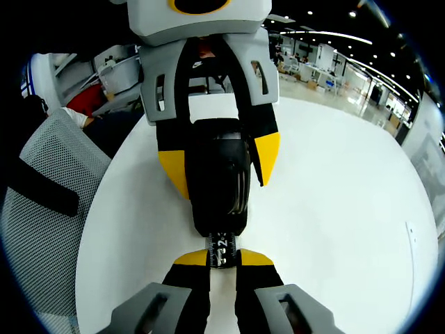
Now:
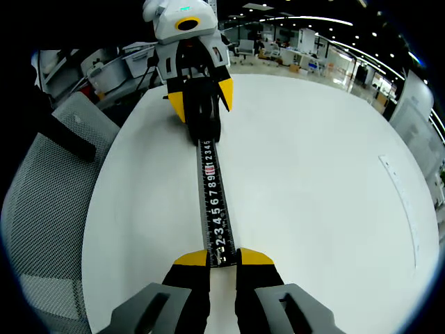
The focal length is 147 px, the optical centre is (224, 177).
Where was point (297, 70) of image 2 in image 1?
[315, 87]
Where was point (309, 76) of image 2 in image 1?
[326, 94]
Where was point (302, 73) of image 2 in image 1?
[319, 91]
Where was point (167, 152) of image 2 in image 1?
[163, 235]
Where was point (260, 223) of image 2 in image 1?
out of view
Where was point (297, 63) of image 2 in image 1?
[315, 80]
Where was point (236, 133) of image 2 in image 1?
[262, 217]
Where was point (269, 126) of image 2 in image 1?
[307, 201]
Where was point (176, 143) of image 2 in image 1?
[175, 222]
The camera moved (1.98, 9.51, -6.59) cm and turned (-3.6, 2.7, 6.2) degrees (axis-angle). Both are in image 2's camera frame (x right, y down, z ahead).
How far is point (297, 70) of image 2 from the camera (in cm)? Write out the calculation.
Same point in image 1: (315, 87)
Lens distortion: too large to triangulate
Depth ≈ 282.1 cm
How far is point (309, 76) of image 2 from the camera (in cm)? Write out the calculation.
Same point in image 1: (326, 94)
Lens distortion: too large to triangulate
Depth ≈ 275.1 cm
